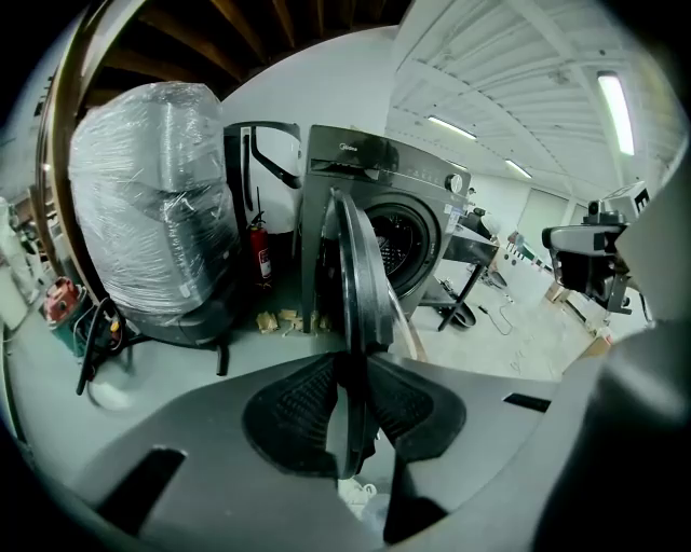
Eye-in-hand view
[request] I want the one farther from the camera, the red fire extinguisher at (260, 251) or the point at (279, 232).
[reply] The point at (279, 232), by depth.
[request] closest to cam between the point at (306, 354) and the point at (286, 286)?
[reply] Should be the point at (306, 354).
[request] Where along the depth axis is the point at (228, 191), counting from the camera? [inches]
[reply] 26.0 inches, roughly.
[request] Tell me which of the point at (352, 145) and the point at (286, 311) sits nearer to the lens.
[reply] The closer one is the point at (352, 145).
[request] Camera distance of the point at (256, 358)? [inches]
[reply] Roughly 24.9 inches from the viewpoint.
